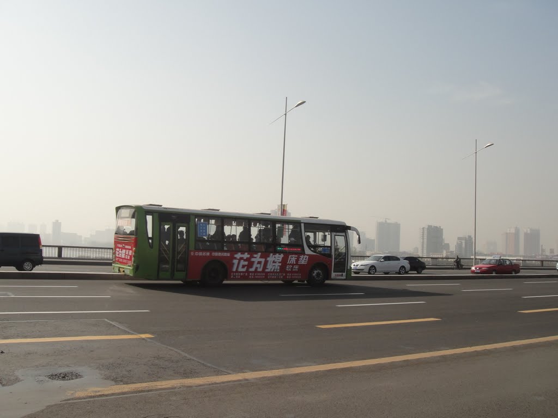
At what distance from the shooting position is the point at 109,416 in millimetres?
5121

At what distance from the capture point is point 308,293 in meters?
18.9

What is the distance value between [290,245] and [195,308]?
326 inches

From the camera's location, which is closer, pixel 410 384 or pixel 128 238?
pixel 410 384

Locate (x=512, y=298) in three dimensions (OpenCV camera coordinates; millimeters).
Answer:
(8818, 3385, 19625)

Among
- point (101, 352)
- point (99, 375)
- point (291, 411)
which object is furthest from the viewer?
point (101, 352)

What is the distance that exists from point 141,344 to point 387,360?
13.1 feet

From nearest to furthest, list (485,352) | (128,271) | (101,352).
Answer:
1. (101,352)
2. (485,352)
3. (128,271)

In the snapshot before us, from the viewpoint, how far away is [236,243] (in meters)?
19.6

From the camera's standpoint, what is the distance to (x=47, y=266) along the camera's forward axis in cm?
2970

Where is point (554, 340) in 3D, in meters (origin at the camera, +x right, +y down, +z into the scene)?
(5.65, 2.71, 10.66)

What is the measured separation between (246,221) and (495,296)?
1012cm

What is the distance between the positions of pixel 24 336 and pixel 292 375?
4673 millimetres

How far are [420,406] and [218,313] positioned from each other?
7.42 metres

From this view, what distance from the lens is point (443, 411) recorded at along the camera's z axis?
5750mm

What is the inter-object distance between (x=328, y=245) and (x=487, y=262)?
2257cm

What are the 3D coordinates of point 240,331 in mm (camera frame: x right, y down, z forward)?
(-771, 2431, 10281)

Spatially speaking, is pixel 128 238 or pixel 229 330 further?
pixel 128 238

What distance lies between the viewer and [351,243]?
23328 millimetres

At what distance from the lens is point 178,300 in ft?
48.1

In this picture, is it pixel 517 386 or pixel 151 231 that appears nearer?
pixel 517 386

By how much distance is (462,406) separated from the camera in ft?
19.5

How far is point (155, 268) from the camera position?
17.7 m
